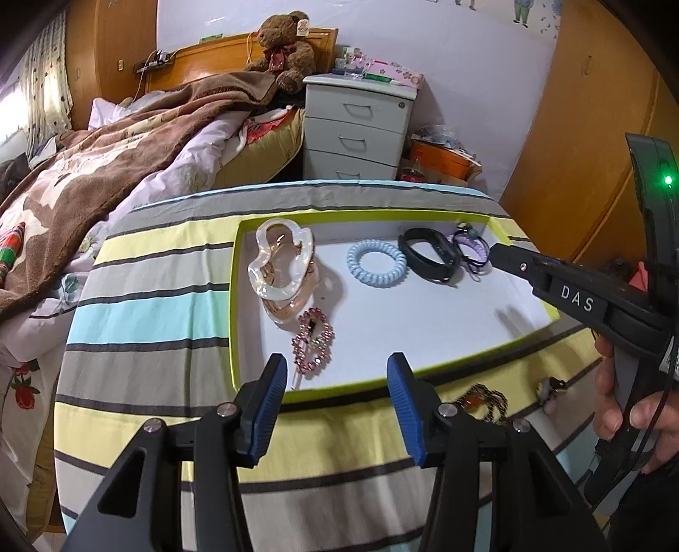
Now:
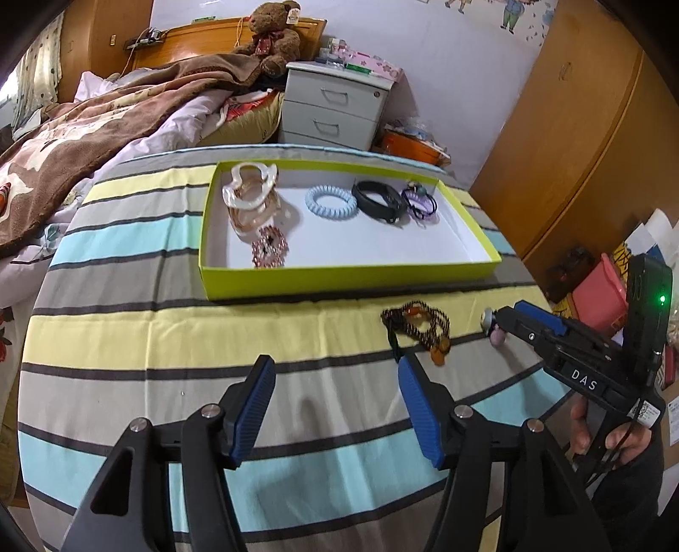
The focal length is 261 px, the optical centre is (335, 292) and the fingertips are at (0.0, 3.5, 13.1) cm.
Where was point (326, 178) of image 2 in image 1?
[368, 229]
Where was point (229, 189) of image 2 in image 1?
[256, 270]
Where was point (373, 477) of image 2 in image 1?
out of view
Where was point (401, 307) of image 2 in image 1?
[460, 397]
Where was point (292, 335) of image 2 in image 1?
[344, 443]
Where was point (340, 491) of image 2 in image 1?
out of view
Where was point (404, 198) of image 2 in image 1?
[455, 246]
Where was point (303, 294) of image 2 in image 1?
[354, 395]
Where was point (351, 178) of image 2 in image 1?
[395, 226]
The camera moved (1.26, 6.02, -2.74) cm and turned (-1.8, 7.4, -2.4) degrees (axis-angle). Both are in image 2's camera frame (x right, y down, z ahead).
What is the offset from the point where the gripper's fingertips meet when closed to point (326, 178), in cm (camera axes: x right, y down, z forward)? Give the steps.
In image 1: (368, 229)
Lens distortion: too large to triangulate
Depth ~ 27.5 cm
Right of the camera ~ -1.1 cm
Down from the camera ~ -12.8 cm
From the fingertips = (right, down, depth) - fingertips = (-1.1, -12.8, 27.5) - (0.0, 3.5, 13.1) = (-1.1, -16.3, 14.4) cm
Between the fingers? no
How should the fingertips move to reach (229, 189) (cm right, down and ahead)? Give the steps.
In image 1: (256, 270)
Lens distortion: too large to triangulate
Depth ~ 18.5 cm
Right of the camera ~ -8.5 cm
Down from the camera ~ -8.2 cm
From the fingertips = (right, down, depth) - fingertips = (-8.5, -8.2, 18.5) - (0.0, 3.5, 13.1) = (-8.5, -11.7, 5.4) cm
Between the fingers? no
